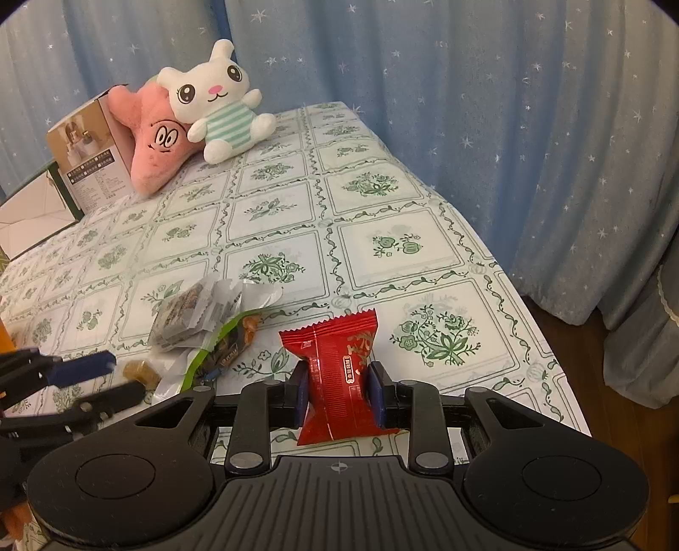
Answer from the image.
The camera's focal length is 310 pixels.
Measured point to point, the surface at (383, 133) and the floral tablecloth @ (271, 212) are 478 millimeters apart.
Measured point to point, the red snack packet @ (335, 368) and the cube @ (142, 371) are 150 millimeters apart.
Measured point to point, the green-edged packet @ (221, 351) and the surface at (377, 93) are 632 millimeters apart.
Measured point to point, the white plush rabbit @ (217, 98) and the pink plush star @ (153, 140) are 125 millimeters apart.
